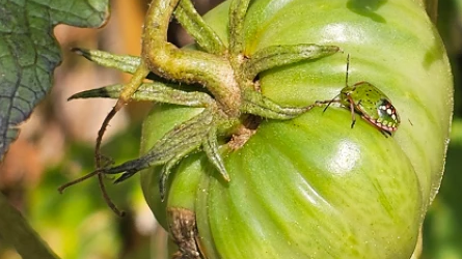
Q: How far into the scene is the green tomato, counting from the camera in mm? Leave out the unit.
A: 328
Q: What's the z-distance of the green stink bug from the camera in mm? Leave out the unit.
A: 325
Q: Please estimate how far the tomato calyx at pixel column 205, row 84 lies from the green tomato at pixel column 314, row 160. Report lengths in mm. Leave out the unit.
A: 30
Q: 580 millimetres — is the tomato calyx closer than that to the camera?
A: yep
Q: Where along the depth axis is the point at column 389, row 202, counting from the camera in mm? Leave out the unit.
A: 327
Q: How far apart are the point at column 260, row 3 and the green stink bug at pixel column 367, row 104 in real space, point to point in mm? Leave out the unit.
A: 39
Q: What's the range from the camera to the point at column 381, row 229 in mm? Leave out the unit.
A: 329
